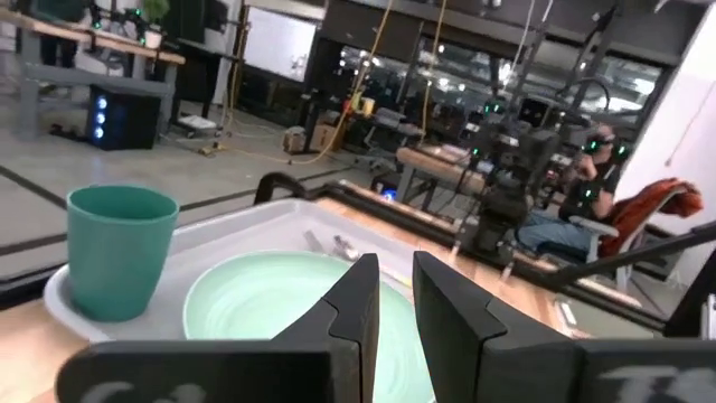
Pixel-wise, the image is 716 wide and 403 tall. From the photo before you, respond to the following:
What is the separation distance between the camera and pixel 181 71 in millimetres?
3601

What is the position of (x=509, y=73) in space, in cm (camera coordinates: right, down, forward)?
(190.8, -170.7, 464.2)

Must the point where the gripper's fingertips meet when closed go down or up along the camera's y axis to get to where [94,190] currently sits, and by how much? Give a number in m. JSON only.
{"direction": "up", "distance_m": 0.032}

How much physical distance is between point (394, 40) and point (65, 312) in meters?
4.984

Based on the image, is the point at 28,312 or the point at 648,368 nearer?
the point at 648,368

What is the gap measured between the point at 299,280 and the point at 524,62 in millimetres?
5062

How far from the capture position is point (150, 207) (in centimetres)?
33.4

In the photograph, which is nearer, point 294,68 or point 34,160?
point 34,160

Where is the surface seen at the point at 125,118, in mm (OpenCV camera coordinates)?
(-1891, -705, 2883)

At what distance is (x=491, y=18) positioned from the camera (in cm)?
452.3

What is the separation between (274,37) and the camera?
200.58 inches

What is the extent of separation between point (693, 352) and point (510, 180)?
661 millimetres

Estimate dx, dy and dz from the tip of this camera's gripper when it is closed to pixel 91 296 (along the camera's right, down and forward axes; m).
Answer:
(-0.230, 0.054, 0.182)

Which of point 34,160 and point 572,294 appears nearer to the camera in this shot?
point 572,294

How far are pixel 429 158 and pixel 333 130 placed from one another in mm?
3164

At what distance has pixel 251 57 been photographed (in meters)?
5.250

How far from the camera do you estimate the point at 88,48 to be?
2902 millimetres

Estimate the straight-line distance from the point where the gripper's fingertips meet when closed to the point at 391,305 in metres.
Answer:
0.344

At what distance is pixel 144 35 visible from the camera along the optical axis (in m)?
3.079

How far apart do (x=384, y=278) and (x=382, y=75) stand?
457.4 cm

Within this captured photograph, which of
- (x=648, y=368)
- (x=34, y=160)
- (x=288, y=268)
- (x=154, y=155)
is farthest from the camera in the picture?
(x=154, y=155)

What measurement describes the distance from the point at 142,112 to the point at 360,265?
3.500 meters

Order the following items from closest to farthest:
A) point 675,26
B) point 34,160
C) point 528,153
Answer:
point 528,153, point 34,160, point 675,26

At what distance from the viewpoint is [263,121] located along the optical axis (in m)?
5.596

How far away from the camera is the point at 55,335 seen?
0.928ft

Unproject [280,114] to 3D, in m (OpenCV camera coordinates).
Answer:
(-1.220, -1.369, 5.443)

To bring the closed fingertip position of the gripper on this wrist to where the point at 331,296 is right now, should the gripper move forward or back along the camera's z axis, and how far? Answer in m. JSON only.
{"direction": "back", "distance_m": 0.034}
